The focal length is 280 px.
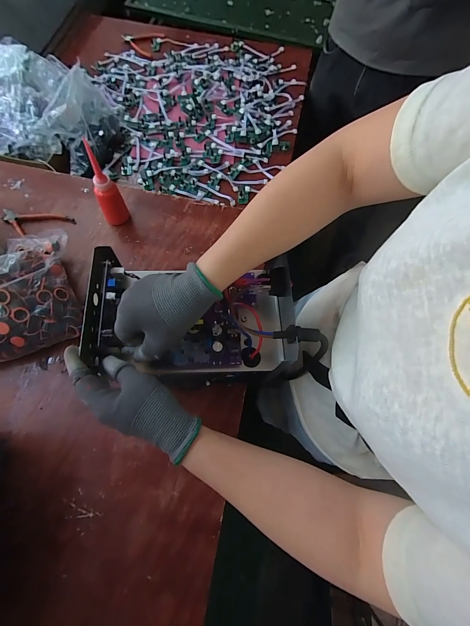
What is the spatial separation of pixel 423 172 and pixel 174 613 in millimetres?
563

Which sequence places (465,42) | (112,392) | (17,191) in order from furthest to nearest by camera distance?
(465,42) → (17,191) → (112,392)

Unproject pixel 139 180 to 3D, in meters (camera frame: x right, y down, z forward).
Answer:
(-0.248, -0.337, 0.728)

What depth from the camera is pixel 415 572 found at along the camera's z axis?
0.627 ft

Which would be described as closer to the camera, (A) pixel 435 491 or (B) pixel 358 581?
(A) pixel 435 491

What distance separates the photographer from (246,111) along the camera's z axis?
83.1cm

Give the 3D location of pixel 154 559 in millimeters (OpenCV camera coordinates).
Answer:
(-114, 346, 372)

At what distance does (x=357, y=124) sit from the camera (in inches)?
10.98

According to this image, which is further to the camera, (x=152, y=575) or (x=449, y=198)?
(x=152, y=575)

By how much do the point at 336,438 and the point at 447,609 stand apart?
197 mm

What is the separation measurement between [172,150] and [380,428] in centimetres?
80.4

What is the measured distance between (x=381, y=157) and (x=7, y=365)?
0.597 m

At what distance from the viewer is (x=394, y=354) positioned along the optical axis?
0.711ft

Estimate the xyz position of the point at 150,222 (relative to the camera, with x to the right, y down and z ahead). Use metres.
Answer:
(-0.180, -0.186, 0.589)

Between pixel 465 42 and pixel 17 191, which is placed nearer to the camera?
pixel 17 191

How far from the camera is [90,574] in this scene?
359mm

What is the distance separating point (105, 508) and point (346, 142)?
0.545 metres

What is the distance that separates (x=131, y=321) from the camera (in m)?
0.286

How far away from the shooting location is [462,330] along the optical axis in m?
0.186

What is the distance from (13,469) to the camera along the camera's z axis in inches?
15.68

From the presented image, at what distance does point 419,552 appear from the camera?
0.194 m

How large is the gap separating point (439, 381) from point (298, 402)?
0.256 m

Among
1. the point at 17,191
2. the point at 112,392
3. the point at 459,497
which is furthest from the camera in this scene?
the point at 17,191
